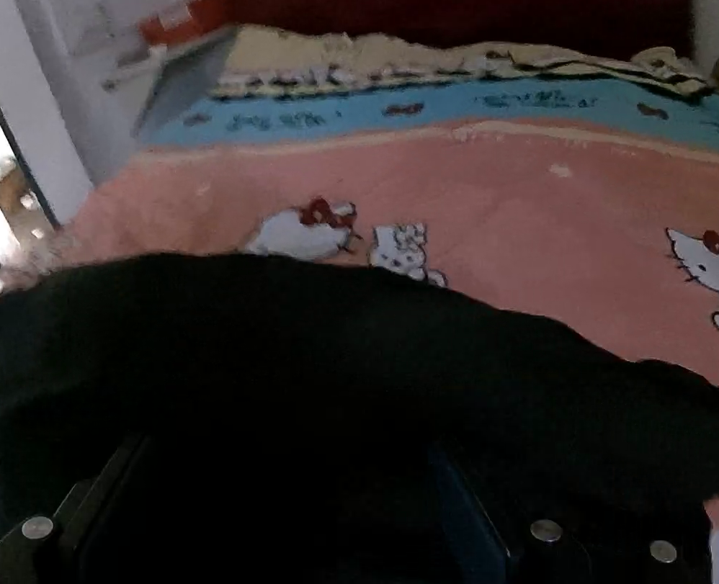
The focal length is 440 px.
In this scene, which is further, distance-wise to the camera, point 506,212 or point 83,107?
point 83,107

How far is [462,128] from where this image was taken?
0.731 m

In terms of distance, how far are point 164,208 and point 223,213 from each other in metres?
0.121

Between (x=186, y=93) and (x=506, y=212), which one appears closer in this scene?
(x=506, y=212)

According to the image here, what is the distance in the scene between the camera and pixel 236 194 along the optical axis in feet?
2.091

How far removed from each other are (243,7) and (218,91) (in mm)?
385

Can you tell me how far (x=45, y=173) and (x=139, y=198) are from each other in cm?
73.6

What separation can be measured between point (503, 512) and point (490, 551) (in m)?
0.010

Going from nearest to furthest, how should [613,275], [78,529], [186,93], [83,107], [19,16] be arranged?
[78,529], [613,275], [19,16], [83,107], [186,93]

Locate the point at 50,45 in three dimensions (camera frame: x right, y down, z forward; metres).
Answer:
(-0.802, -0.707, 0.857)

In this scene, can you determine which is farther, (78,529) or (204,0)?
(204,0)

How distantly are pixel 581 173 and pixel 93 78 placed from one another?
4.156 ft

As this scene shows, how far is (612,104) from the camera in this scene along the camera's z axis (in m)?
0.782

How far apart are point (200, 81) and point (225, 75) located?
138 millimetres

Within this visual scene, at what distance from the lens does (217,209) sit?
1.995ft

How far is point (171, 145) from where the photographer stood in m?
0.906

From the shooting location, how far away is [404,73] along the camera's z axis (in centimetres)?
100.3

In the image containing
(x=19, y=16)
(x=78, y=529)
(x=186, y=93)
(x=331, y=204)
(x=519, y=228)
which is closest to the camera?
(x=78, y=529)

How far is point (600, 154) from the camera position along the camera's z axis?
2.064 ft

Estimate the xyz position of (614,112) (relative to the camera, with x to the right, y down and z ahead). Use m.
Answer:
(0.539, -0.372, 0.760)

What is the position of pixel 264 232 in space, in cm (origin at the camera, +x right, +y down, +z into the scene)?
(-11.8, -7.5, 54.6)

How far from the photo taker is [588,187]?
56.0 cm

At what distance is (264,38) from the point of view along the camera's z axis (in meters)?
1.204
